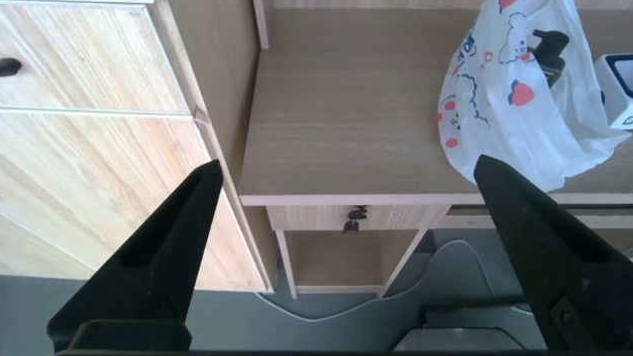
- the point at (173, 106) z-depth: 385 millimetres
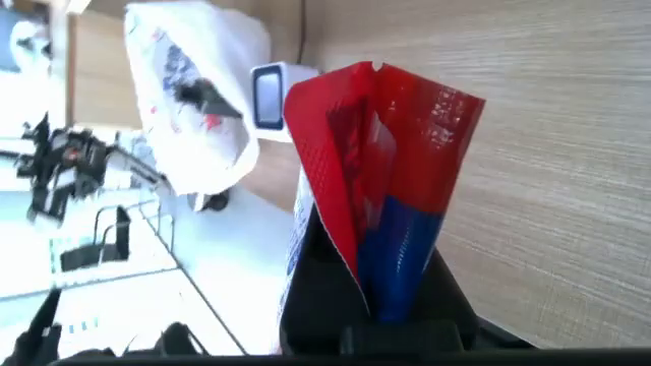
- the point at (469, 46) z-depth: 324 millimetres
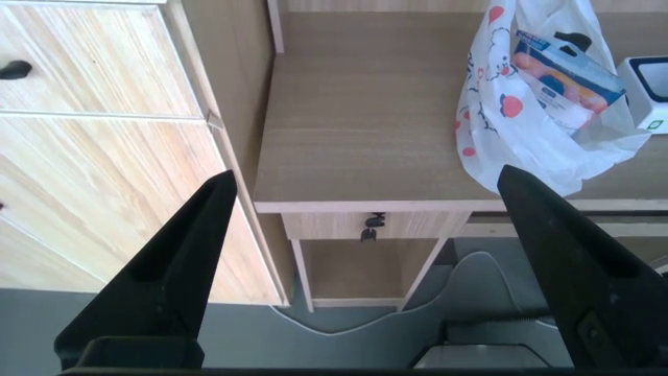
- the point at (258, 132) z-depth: 585 millimetres
